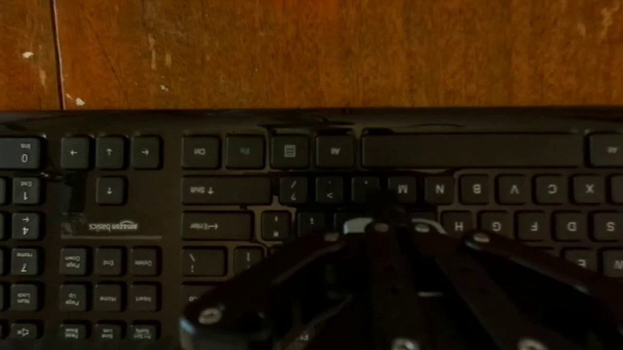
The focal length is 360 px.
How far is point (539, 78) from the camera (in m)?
0.20
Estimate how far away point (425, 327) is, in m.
0.07
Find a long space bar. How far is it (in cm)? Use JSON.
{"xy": [472, 150], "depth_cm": 18.4}
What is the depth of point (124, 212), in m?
0.19
